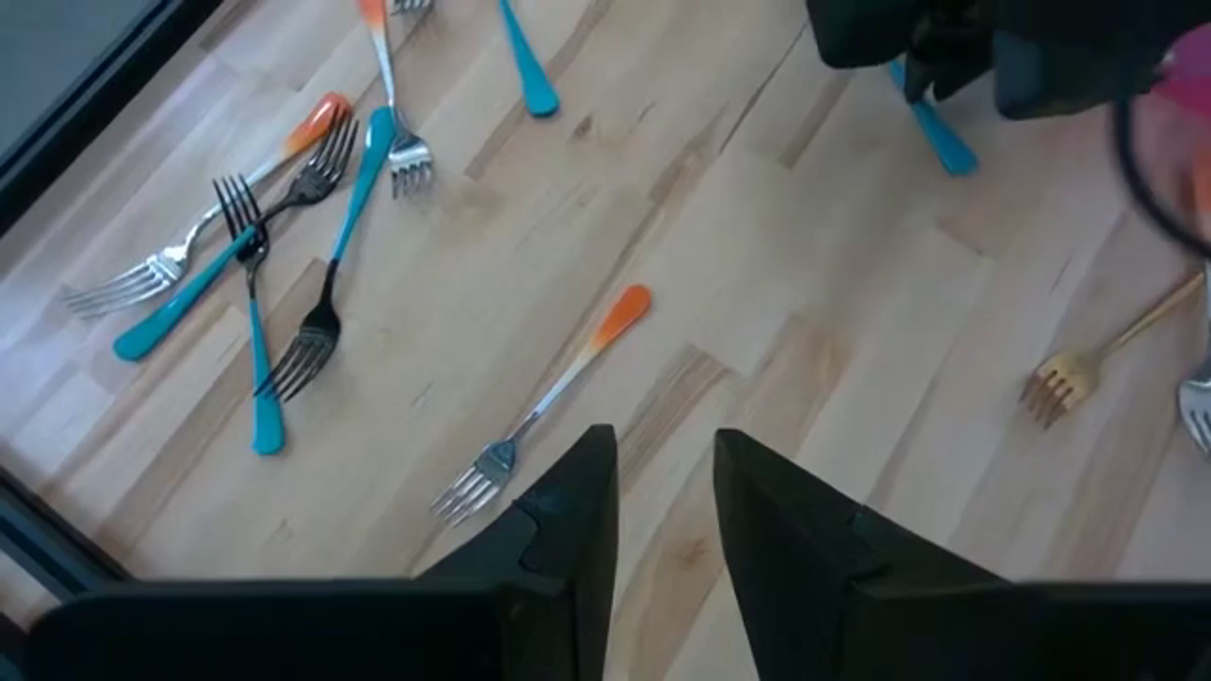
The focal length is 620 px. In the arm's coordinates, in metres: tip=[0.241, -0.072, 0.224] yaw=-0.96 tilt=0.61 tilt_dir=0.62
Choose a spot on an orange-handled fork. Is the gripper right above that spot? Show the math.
Orange-handled fork: pixel (481, 483)
Where the gripper would land: (632, 490)
Offset right in the image ≈ -0.085 m
Offset up in the image ≈ 0.003 m
Image right, in the arm's axes = (cos(yaw), sin(yaw)) = (cos(-0.96), sin(-0.96)) = (0.574, -0.819)
Image up, in the arm's axes = (-sin(yaw), cos(yaw)) = (0.819, 0.574)
Move = offset right · image right + offset up · image up = -0.085 · (0.574, -0.819) + 0.003 · (0.819, 0.574) = (-0.046, 0.071) m
Target = tip + move = (0.241, -0.072) + (-0.046, 0.071) = (0.195, -0.001) m
Length of the move = √((-0.046)² + 0.071²) = 0.085 m
Lined up (within 0.02 m)? 0.085 ≥ 0.02, so no
